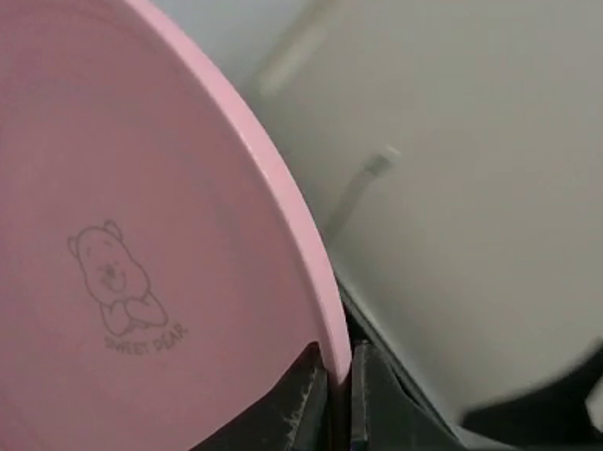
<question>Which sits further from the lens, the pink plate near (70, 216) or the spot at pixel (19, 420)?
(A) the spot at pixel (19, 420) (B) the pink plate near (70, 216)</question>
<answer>A</answer>
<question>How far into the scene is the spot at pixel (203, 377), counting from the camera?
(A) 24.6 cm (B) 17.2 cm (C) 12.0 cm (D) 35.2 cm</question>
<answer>B</answer>
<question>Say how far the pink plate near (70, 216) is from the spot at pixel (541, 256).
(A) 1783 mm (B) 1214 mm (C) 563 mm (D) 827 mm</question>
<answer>D</answer>
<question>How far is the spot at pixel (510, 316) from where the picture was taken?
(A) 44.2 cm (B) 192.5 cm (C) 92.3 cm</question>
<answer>C</answer>
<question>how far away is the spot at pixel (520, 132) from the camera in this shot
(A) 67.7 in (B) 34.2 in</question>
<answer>B</answer>
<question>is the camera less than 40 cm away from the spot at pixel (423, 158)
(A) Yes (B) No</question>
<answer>B</answer>
